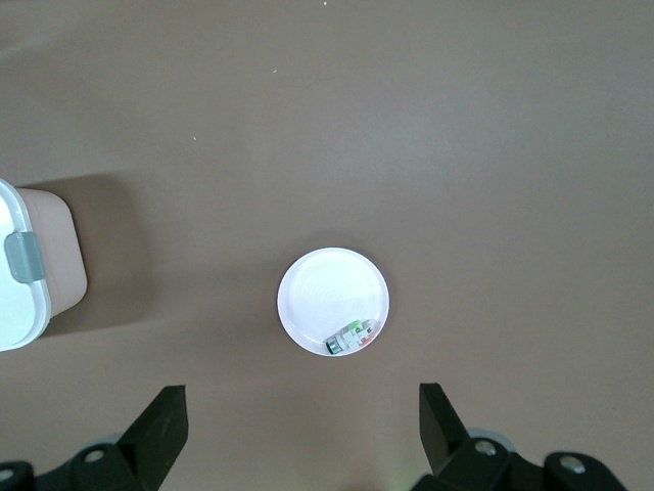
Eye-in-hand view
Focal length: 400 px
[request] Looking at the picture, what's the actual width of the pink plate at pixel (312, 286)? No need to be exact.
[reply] 182mm
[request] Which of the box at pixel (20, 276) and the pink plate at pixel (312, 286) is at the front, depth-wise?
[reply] the box
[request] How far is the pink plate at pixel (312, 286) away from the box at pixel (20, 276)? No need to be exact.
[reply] 403mm
